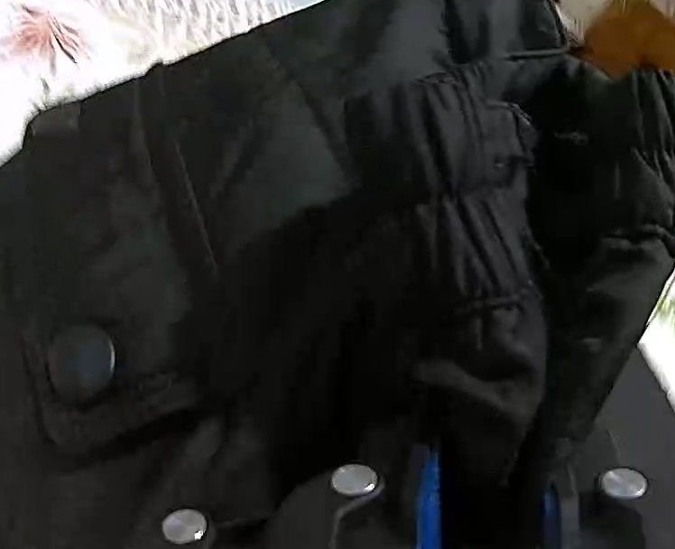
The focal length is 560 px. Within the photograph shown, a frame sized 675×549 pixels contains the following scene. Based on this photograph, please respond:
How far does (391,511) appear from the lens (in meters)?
0.079

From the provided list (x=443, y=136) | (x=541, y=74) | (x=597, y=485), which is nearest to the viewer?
(x=597, y=485)

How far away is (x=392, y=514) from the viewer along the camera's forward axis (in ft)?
0.256

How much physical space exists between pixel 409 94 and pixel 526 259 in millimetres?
36

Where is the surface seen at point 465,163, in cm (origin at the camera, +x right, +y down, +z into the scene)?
(2.2, -1.9, 9.4)

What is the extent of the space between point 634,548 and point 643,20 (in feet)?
8.091

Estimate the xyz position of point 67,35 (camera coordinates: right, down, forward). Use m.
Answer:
(-0.239, -0.187, 0.395)

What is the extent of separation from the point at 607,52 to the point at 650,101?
240.6 centimetres

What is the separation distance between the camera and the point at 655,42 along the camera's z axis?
1.843 meters

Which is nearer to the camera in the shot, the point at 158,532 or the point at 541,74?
the point at 158,532

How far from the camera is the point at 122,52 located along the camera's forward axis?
42.3cm

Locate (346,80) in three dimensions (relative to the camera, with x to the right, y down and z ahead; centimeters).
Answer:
(0.1, -4.4, 12.3)

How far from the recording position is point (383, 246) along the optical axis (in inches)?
3.91

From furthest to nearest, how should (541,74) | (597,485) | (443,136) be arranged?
(541,74) > (443,136) > (597,485)

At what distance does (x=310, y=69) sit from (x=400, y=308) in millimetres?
65

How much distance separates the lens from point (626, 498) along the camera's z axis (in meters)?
0.068

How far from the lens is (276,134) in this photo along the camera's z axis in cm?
12.6

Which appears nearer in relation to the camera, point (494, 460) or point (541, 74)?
point (494, 460)

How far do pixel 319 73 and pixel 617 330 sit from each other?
3.48 inches

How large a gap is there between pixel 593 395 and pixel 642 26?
2.416 meters

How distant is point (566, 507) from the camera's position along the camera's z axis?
73 mm

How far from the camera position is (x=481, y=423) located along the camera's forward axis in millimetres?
89
